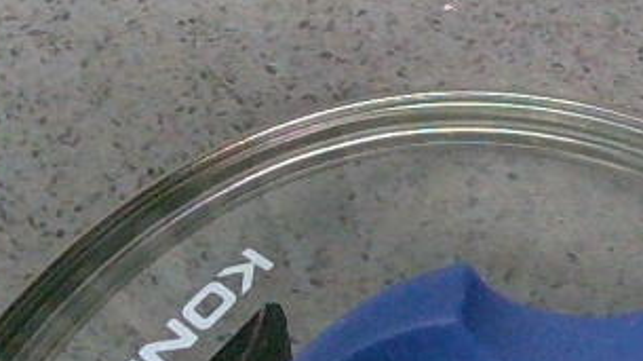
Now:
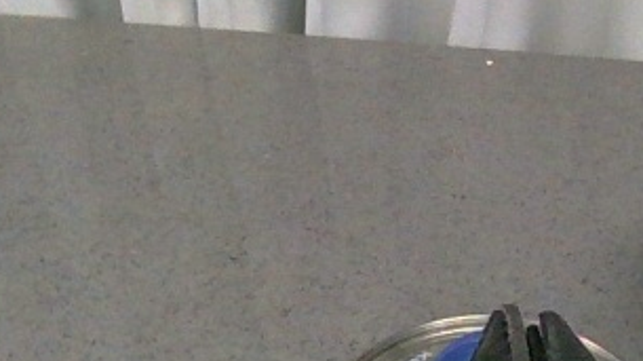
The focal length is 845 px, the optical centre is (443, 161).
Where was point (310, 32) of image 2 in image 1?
out of view
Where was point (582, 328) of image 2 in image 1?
out of view
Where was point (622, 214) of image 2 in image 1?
out of view
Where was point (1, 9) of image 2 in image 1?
out of view
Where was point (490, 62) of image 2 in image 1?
out of view
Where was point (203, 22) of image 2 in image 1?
out of view
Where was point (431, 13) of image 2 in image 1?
out of view
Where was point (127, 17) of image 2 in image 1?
out of view
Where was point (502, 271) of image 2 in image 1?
out of view
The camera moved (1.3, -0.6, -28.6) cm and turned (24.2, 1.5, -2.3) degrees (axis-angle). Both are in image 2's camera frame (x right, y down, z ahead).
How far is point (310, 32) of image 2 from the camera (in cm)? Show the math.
Match in image 1: out of view, so can't triangulate
Depth: about 75.5 cm
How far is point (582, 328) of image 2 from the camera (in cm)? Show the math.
Match in image 1: out of view, so can't triangulate
Depth: about 44.6 cm
